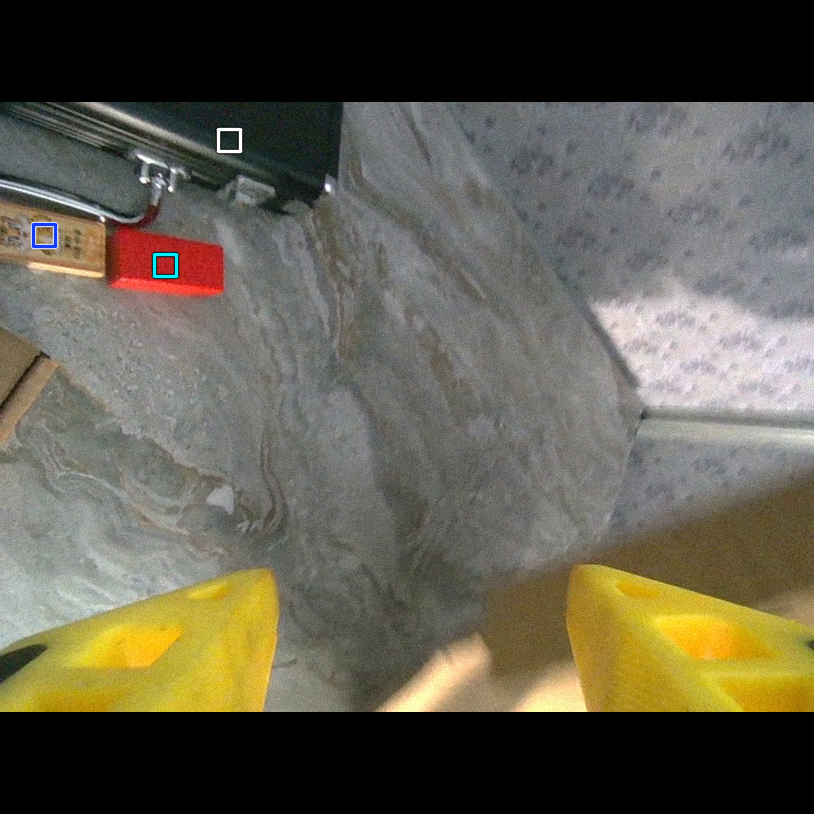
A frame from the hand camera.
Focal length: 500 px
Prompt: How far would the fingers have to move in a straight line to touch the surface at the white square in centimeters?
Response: About 28.4 cm.

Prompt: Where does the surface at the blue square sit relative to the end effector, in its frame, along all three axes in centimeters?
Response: It needs 20.0 cm left, 4.1 cm up and 20.6 cm forward.

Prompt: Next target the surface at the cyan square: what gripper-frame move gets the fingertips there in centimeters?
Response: 15.0 cm left, 2.2 cm up and 22.8 cm forward in the hand's frame.

